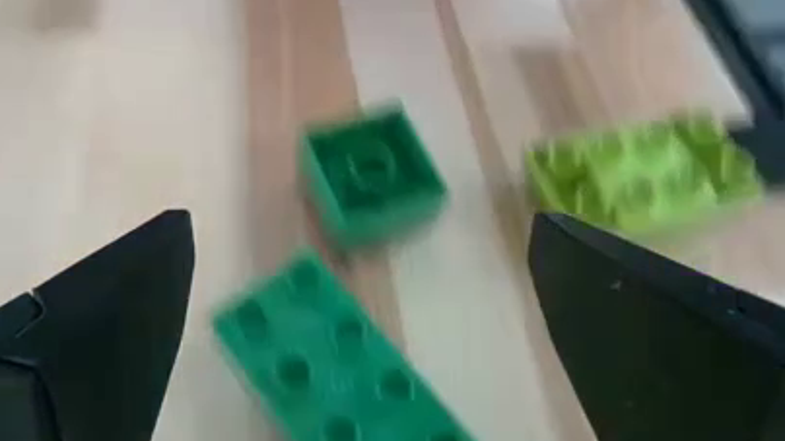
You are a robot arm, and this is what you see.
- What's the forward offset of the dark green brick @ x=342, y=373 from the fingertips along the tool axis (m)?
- 0.019 meters
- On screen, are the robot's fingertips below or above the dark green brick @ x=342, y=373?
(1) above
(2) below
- (1)
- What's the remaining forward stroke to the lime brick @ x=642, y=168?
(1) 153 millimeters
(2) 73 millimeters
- (2)
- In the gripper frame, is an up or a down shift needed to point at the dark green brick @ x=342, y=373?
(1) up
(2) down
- (2)
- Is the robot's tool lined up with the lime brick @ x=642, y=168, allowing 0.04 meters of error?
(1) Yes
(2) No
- (2)
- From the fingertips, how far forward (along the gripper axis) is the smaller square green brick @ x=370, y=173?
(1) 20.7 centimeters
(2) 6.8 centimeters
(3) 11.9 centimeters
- (2)
